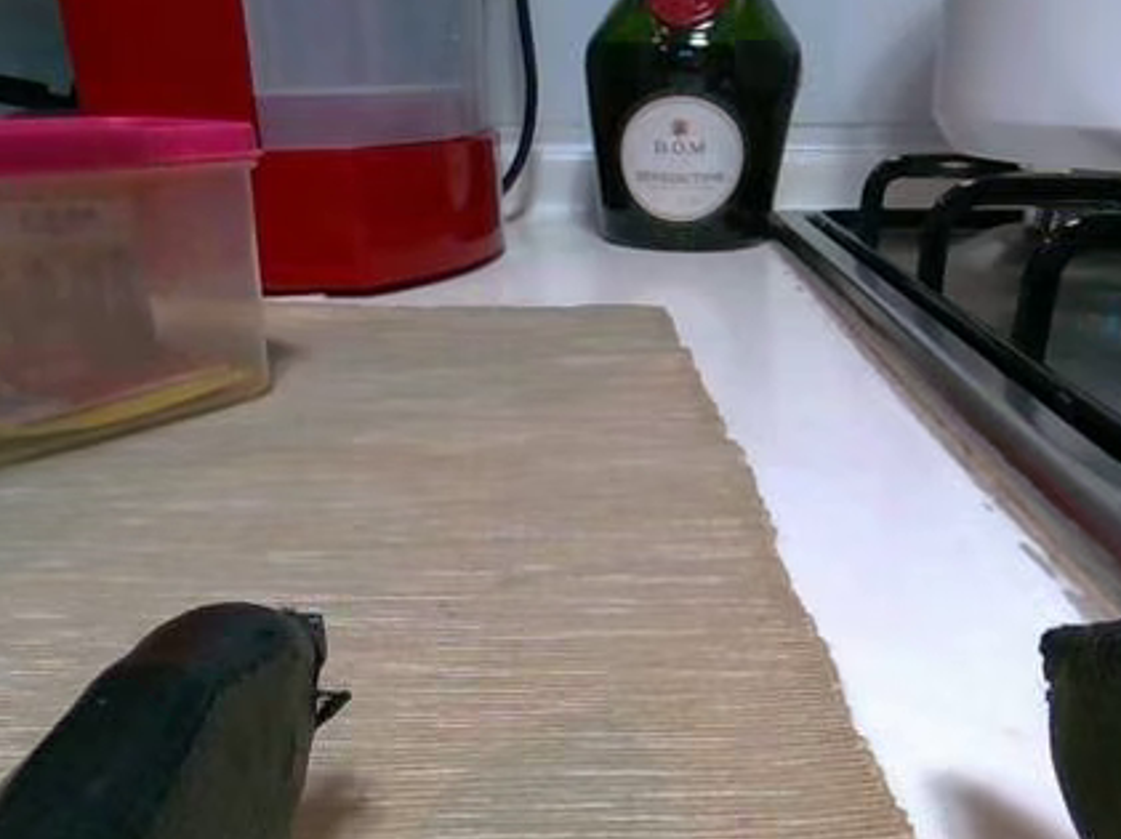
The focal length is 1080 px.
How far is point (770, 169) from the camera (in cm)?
50.1
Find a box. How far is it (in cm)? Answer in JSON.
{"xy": [35, 286], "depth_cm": 23.0}
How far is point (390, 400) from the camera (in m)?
0.27
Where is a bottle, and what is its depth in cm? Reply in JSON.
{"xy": [685, 86], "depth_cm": 47.4}
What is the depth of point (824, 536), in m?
0.20
